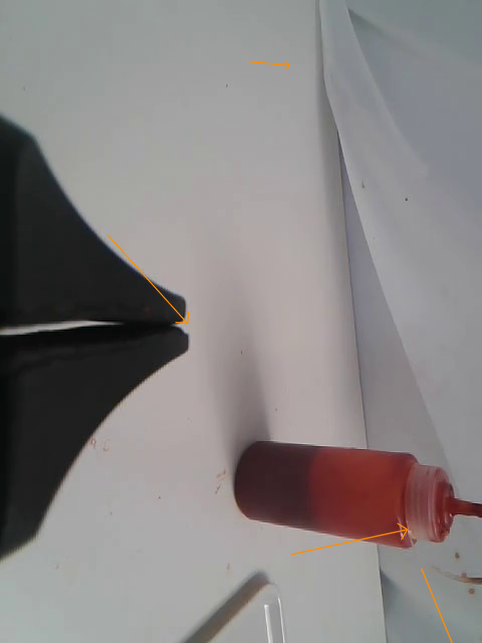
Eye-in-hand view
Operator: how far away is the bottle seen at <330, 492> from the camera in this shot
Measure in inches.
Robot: 16.0 inches
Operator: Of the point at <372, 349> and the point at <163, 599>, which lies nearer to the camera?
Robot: the point at <163, 599>
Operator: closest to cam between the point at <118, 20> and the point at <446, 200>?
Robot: the point at <118, 20>
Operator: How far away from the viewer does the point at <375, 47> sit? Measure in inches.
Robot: 25.1 inches
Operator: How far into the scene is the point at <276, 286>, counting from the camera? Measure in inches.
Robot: 21.1 inches
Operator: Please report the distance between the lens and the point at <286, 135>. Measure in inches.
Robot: 22.7 inches
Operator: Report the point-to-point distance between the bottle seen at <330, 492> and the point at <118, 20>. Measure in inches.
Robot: 15.8 inches
